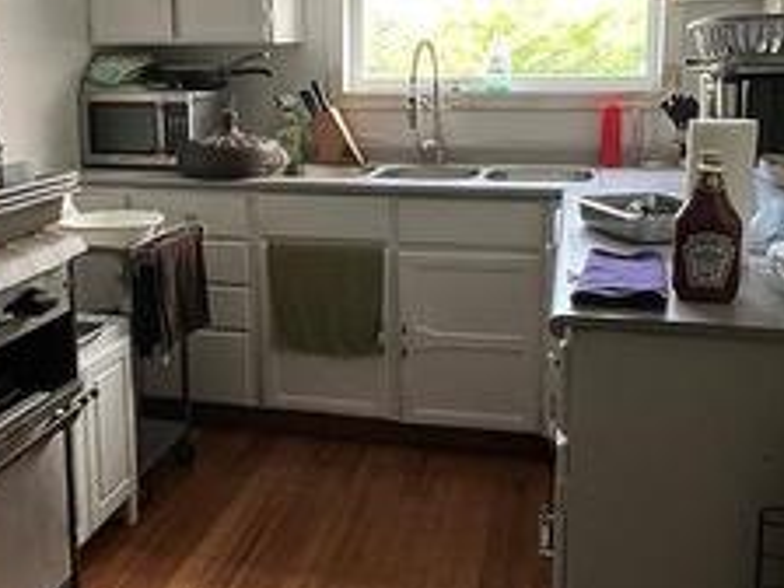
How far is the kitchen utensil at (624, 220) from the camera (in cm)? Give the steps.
Endpoints: (579, 211), (679, 211)
Actual size ~ 23.5 cm
Size in pixels = 679 - 579 = 100 px
Focal length ~ 900 px
Distance from the camera = focal length * actual size / size in pixels = 900 * 23.5 / 100 = 211.5 cm
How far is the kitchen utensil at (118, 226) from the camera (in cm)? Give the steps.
Endpoints: (60, 223), (163, 227)
Actual size ~ 32.2 cm
Size in pixels = sqrt((163 - 60)**2 + (227 - 223)**2) = 103 px
Distance from the camera = focal length * actual size / size in pixels = 900 * 32.2 / 103 = 281.4 cm
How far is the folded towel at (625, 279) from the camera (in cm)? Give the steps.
Endpoints: (574, 279), (668, 285)
Actual size ~ 16.6 cm
Size in pixels = sqrt((668 - 574)**2 + (285 - 279)**2) = 94 px
Distance from the camera = focal length * actual size / size in pixels = 900 * 16.6 / 94 = 158.9 cm
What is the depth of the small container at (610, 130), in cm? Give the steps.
Endpoints: (610, 100), (610, 169)
Actual size ~ 26.8 cm
Size in pixels = 169 - 100 = 69 px
Distance from the camera = focal length * actual size / size in pixels = 900 * 26.8 / 69 = 349.6 cm
